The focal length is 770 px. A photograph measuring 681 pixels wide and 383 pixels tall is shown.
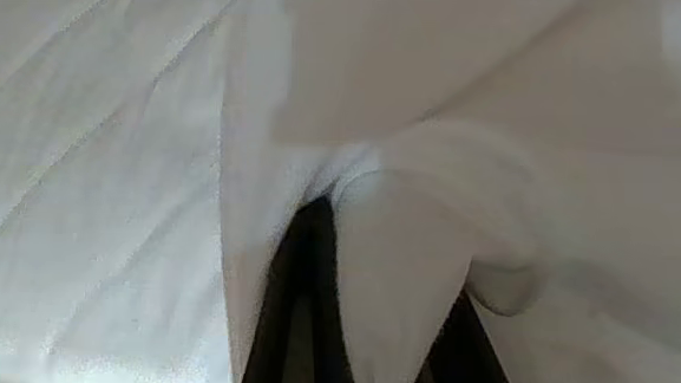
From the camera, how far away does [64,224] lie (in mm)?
524

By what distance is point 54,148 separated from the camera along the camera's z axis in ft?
1.793

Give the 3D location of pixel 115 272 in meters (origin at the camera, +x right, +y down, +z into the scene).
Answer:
(-0.151, 0.054, 0.499)

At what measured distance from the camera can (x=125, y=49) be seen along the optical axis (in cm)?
56.1

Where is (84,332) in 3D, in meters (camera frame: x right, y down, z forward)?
(-0.177, 0.097, 0.512)

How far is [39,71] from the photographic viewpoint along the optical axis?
58.2 centimetres

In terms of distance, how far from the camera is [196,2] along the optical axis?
21.86 inches

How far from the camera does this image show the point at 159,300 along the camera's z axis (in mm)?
484

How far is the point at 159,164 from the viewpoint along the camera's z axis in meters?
0.510

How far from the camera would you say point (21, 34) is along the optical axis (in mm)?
605

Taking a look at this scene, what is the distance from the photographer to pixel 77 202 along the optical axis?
0.524 meters
